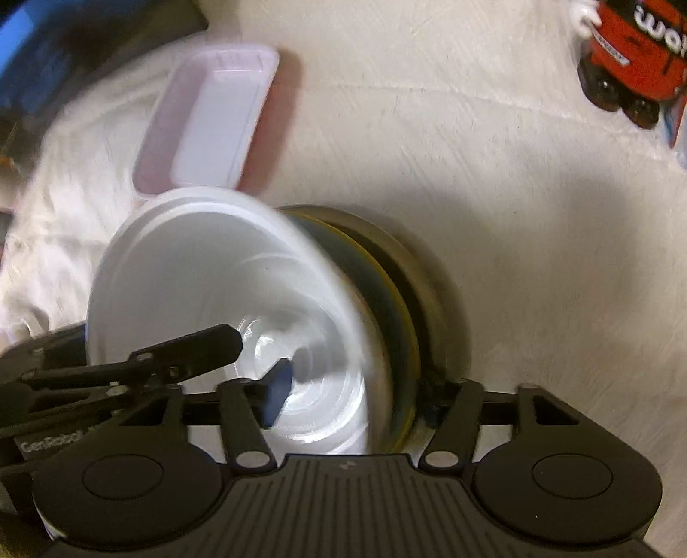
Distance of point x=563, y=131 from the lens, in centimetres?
19
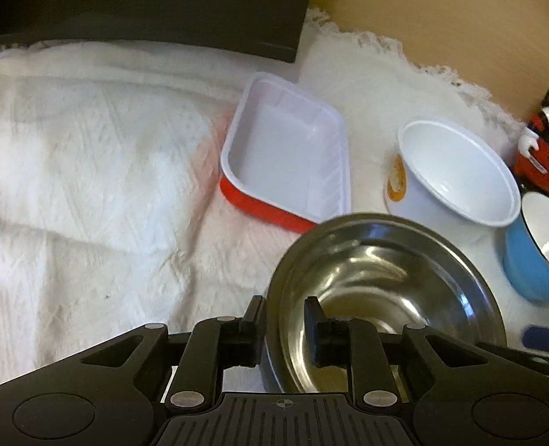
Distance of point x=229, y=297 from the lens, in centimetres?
24
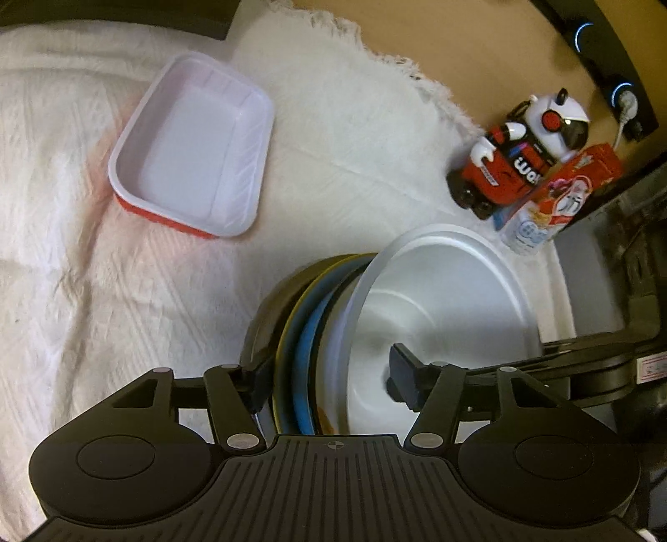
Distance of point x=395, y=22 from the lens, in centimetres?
29
